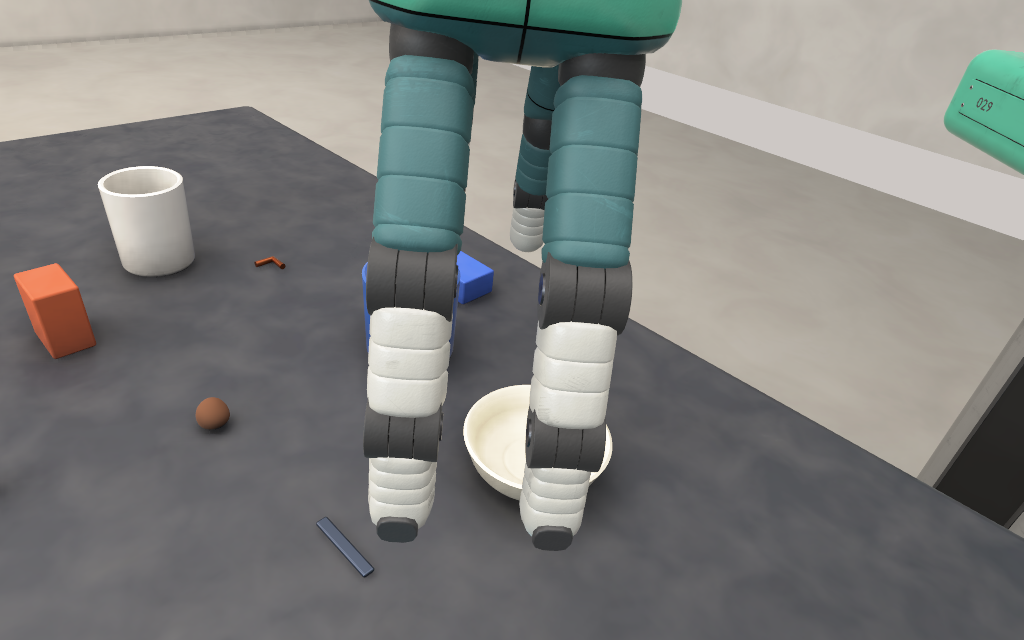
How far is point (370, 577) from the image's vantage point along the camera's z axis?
1.214 feet

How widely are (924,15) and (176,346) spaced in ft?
14.308

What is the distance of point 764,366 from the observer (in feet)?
6.072

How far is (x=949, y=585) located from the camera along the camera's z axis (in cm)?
40.7

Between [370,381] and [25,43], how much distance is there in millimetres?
4694

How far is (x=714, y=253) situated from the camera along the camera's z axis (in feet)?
7.903

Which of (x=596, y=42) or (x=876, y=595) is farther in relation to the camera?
(x=876, y=595)

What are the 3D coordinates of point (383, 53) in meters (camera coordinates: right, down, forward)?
(-0.864, -1.791, 4.348)

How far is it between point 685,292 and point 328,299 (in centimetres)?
172.5

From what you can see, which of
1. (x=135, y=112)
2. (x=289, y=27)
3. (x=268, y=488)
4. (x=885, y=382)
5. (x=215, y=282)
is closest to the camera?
(x=268, y=488)

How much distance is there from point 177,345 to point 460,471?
0.259m

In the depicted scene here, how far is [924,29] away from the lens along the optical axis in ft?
11.884

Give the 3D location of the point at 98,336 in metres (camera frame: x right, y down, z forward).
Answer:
(-0.331, 0.013, 0.518)

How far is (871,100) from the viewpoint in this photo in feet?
12.876

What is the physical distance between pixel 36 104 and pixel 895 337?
11.901 ft

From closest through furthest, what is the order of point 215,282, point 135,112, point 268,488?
point 268,488 < point 215,282 < point 135,112

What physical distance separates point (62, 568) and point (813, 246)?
265.8cm

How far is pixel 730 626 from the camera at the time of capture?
369 millimetres

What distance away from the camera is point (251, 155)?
33.41 inches

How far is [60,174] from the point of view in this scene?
0.746 m

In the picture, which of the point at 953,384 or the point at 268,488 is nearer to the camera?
the point at 268,488

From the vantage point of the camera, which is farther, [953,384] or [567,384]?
[953,384]

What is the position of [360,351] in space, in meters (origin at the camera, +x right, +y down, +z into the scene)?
(-0.126, 0.026, 0.538)
